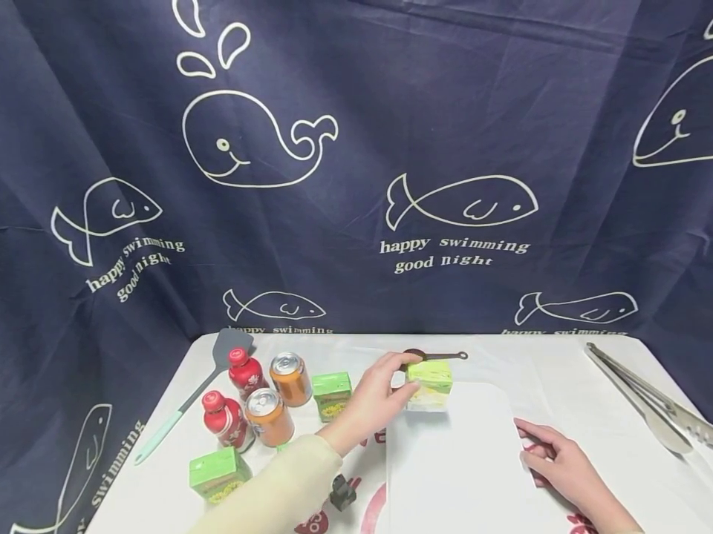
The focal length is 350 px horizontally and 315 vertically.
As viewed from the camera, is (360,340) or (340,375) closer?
(340,375)

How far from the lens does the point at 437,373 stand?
1.716 ft

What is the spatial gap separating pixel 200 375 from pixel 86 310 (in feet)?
1.145

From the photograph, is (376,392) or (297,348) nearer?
(376,392)

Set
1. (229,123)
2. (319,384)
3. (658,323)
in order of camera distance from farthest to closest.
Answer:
(658,323), (319,384), (229,123)

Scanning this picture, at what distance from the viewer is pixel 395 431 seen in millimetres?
606

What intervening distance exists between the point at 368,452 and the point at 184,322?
0.515 m

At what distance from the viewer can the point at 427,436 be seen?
59.6cm

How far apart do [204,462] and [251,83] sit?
1.926 ft

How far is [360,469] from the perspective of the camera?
576 mm

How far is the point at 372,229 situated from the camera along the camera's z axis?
1.957ft

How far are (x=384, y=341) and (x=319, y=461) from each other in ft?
1.346

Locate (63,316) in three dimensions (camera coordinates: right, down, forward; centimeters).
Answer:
(-41.8, 7.9, 48.6)

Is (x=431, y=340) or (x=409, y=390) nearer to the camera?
(x=409, y=390)

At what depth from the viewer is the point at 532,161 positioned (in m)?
0.492

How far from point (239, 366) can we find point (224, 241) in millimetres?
253

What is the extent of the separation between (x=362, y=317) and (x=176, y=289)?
41.4 cm

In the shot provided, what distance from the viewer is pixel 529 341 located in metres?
0.771

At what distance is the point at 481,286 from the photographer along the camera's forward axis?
0.694m

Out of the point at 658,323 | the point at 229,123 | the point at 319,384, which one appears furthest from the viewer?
the point at 658,323

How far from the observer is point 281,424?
1.973 feet

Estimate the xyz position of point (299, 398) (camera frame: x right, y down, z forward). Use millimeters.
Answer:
(-109, 281, 670)

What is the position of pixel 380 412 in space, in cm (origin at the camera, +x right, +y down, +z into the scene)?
(3.2, 21.5, 46.5)
